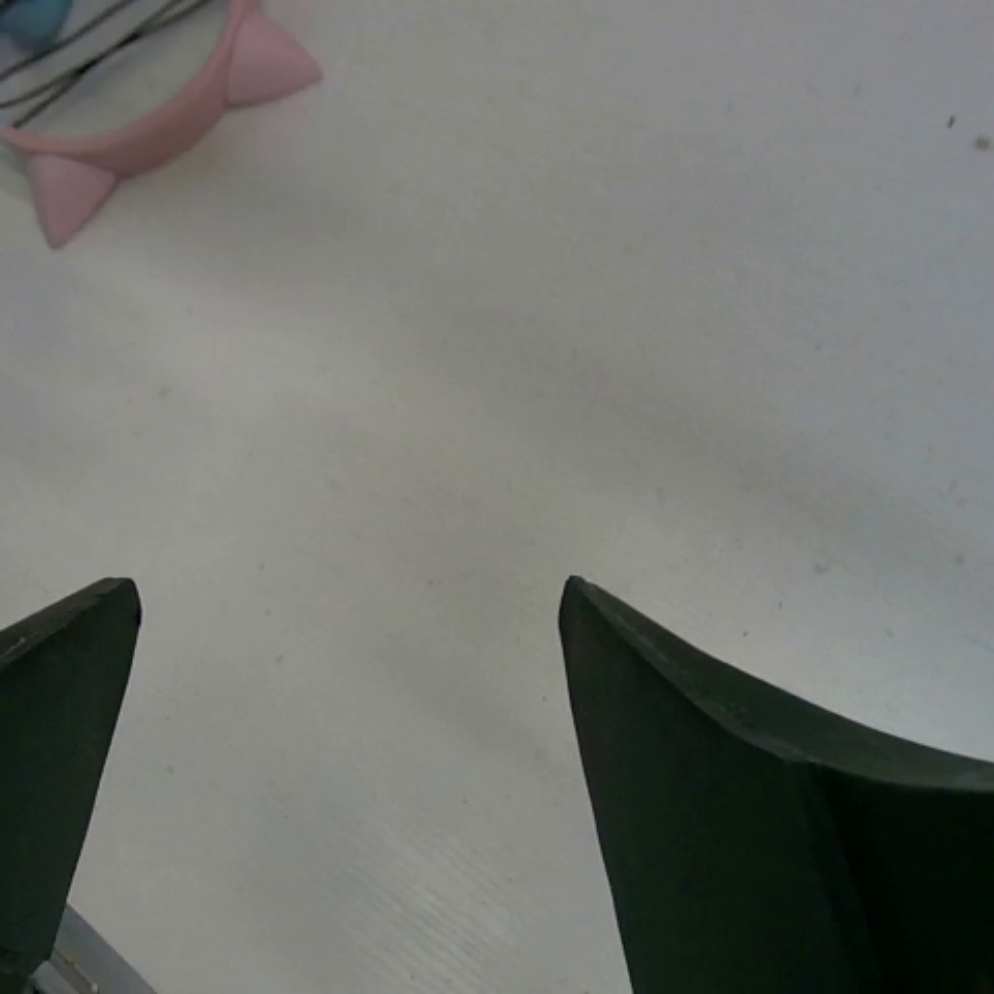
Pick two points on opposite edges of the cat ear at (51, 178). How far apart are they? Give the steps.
True span: about 4.5 cm
Edge pixels: (31, 158), (90, 217)
Apparent span = sqrt((90 - 31)^2 + (217 - 158)^2) = 83 px
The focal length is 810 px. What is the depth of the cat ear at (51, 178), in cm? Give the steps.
Depth = focal length * true span / apparent span = 810 * 4.5 / 83 = 43.9 cm
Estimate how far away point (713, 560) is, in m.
0.329
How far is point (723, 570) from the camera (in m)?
0.327
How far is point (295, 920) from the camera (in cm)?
32.7
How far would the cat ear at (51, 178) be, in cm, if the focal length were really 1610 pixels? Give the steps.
Depth = focal length * true span / apparent span = 1610 * 4.5 / 83 = 87.3 cm
